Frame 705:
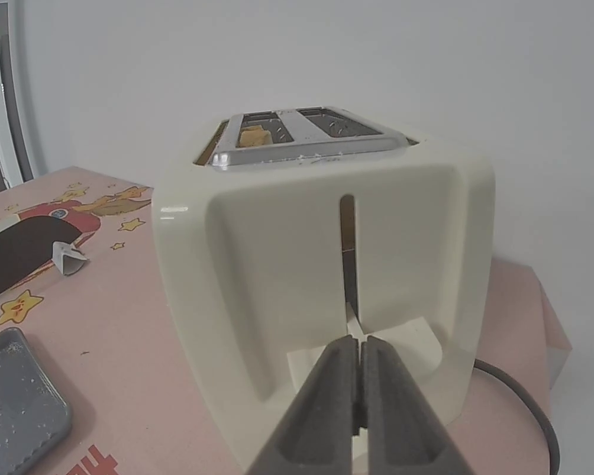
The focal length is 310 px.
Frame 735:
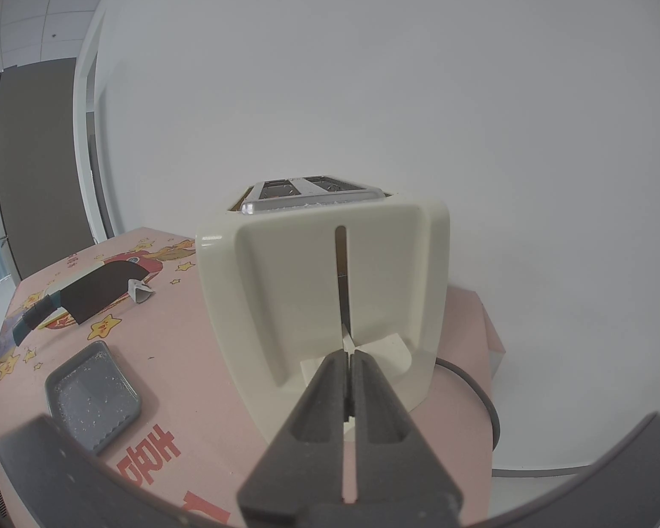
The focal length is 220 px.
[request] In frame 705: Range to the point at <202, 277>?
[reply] I'd say 8.6 centimetres.
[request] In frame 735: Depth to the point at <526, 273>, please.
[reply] About 23.6 centimetres.
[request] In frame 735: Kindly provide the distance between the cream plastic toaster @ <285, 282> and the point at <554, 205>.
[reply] My estimate is 31.8 centimetres.
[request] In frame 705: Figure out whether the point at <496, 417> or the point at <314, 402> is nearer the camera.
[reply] The point at <314, 402> is the nearer one.
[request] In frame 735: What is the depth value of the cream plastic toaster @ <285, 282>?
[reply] Close to 8.5 centimetres.
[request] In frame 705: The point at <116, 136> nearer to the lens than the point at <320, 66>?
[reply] No
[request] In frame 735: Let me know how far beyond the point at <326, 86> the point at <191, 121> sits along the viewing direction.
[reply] Something like 14.9 centimetres.
